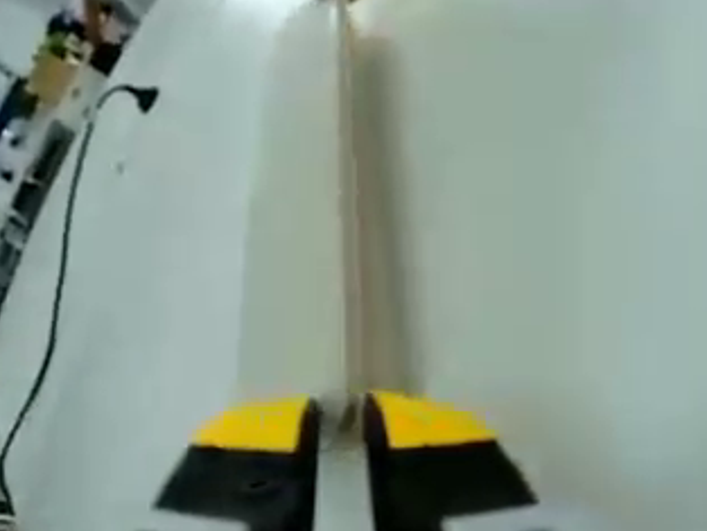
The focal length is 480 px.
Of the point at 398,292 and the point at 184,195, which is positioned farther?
the point at 184,195

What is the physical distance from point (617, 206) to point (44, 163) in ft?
13.613

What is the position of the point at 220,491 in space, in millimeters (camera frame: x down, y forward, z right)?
(41, 75, -23)

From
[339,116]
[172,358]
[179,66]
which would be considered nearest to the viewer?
[339,116]

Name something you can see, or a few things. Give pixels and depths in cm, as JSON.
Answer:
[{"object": "white table", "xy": [606, 220], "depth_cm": 12.9}, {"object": "cutlery case", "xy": [342, 229], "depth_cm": 16.1}]

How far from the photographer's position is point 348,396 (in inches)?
5.08

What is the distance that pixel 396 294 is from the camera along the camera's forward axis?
0.175m

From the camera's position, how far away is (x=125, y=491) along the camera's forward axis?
0.249 metres

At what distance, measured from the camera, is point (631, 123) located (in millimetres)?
131

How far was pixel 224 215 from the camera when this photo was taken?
28.3cm

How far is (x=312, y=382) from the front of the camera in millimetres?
137

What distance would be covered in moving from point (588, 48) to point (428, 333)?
0.122m

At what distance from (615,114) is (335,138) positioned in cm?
10.8

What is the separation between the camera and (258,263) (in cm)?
17.4

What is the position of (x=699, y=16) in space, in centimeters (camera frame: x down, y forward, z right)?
(-8.3, 11.9, 12.7)

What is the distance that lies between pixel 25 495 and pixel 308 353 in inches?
18.75

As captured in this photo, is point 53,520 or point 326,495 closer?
point 326,495

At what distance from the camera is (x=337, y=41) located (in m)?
0.211
